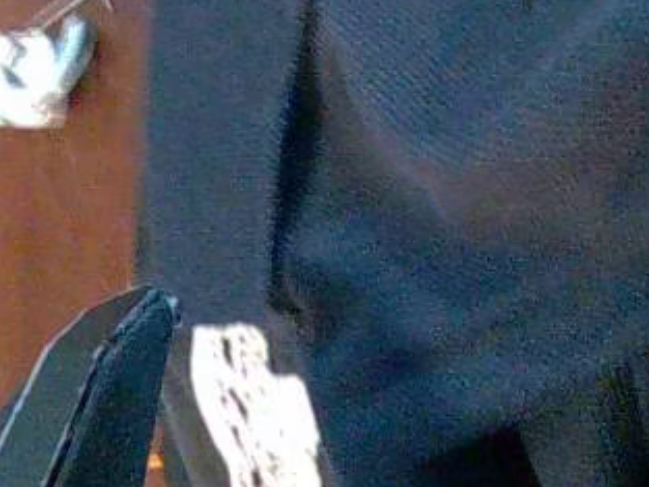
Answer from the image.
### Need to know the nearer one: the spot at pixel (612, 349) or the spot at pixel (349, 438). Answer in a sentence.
I'd say the spot at pixel (612, 349).

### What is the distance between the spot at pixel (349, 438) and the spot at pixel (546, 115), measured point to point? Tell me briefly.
Close to 58 mm.

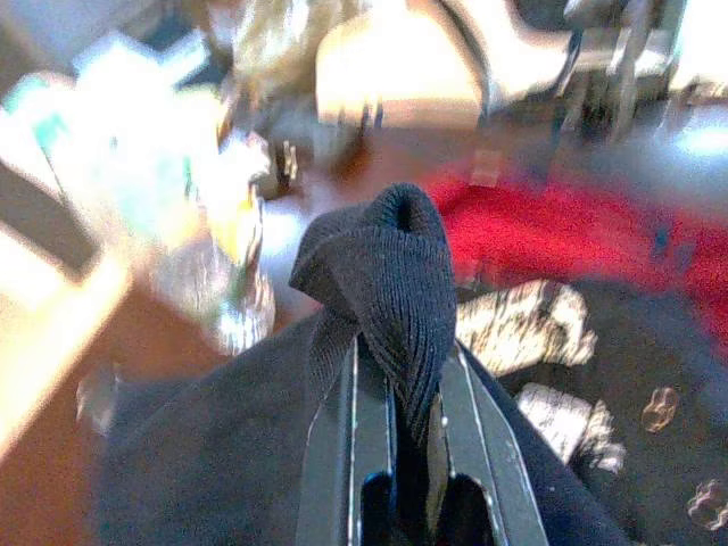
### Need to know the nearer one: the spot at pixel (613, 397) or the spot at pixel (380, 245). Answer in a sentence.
I'd say the spot at pixel (380, 245).

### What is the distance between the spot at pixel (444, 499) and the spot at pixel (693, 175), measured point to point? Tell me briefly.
Close to 445 mm.

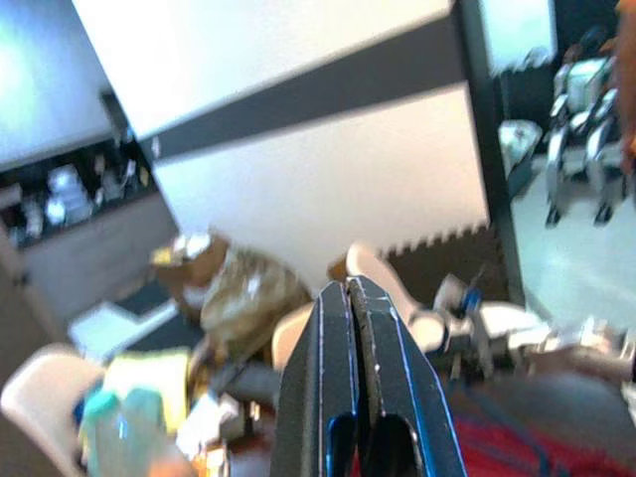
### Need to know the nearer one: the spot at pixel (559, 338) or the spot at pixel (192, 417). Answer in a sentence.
I'd say the spot at pixel (559, 338).

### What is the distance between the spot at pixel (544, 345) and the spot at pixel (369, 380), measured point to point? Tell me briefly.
Close to 494 mm.

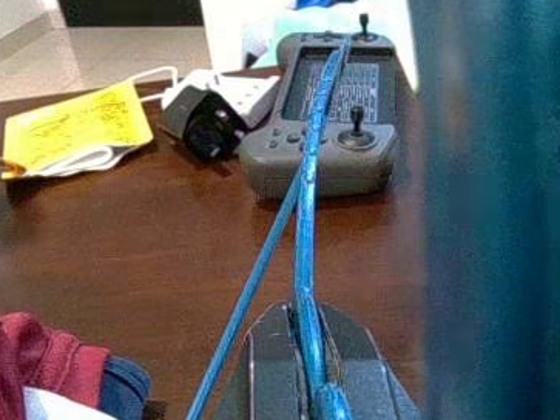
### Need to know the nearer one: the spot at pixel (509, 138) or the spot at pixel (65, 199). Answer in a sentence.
I'd say the spot at pixel (509, 138).

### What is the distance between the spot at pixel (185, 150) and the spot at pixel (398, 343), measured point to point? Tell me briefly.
Close to 263 mm.

